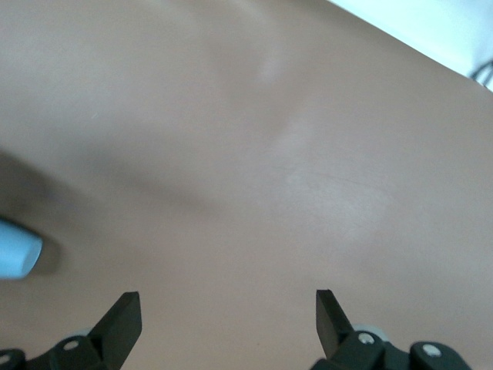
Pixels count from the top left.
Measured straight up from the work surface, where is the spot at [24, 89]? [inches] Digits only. 0.0
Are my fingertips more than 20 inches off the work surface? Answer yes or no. No.
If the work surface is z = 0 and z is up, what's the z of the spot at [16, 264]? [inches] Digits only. 2.4
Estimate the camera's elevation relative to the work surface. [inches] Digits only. 17.4
